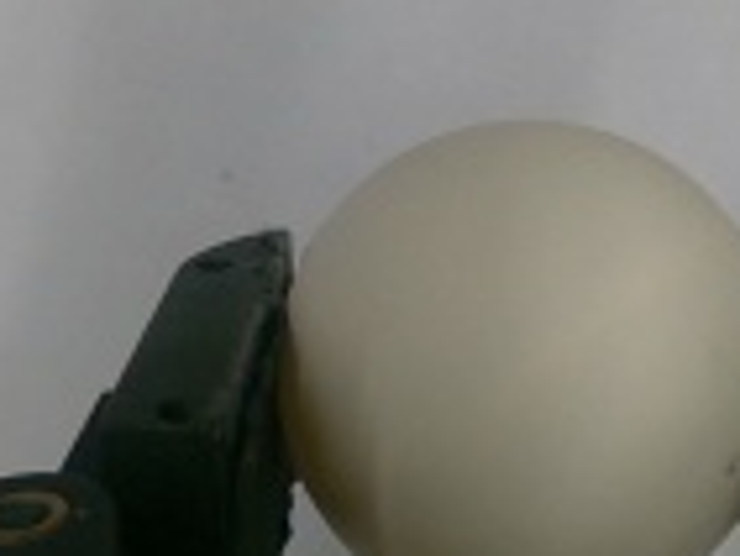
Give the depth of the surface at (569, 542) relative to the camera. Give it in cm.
6.8 centimetres
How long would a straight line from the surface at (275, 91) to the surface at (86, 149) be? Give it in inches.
1.6 inches
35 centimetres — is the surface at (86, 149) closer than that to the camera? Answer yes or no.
yes
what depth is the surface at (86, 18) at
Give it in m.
0.234 metres
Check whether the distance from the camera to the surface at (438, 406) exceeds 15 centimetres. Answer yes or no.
no
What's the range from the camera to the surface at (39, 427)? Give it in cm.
23.1 centimetres
